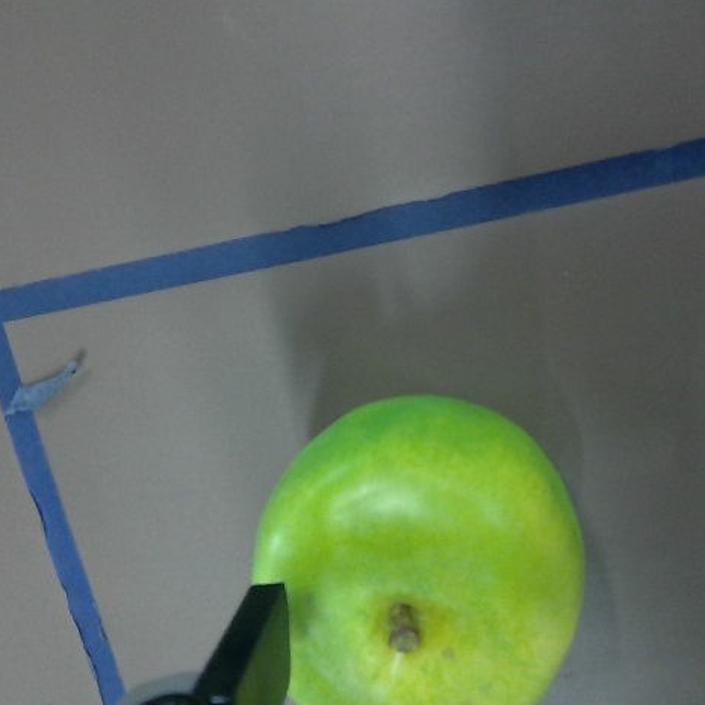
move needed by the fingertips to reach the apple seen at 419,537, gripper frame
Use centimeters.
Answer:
1.8 cm left, 1.5 cm up, 0.2 cm back
